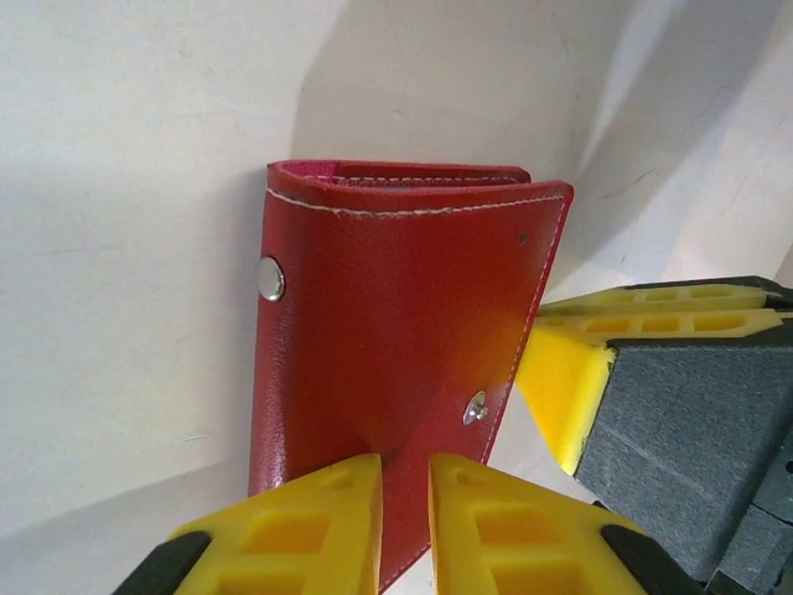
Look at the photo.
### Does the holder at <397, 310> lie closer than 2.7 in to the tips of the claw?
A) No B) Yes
B) Yes

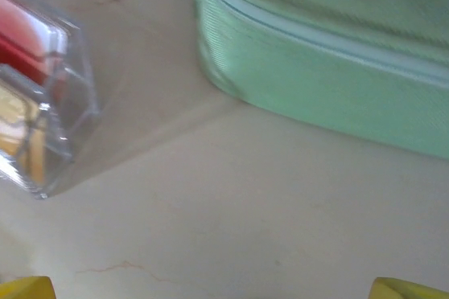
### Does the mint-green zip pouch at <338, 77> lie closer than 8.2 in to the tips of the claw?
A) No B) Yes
B) Yes

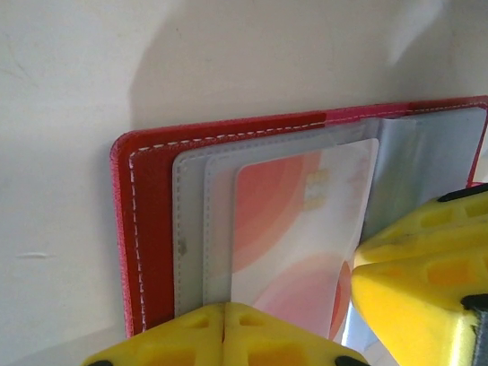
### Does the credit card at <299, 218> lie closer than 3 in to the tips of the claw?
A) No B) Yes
B) Yes

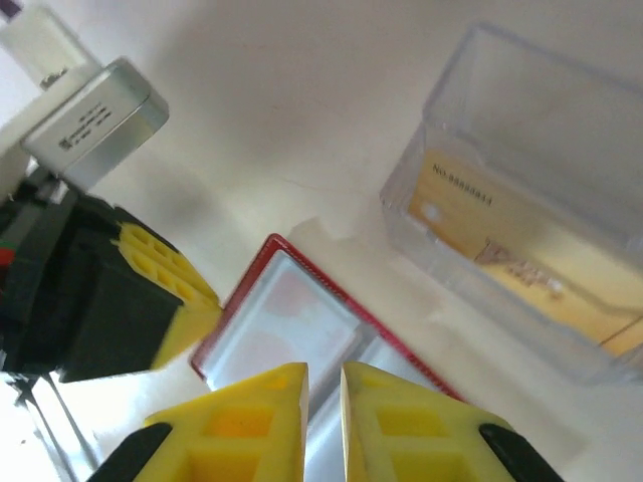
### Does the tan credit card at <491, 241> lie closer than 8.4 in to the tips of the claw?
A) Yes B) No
A) Yes

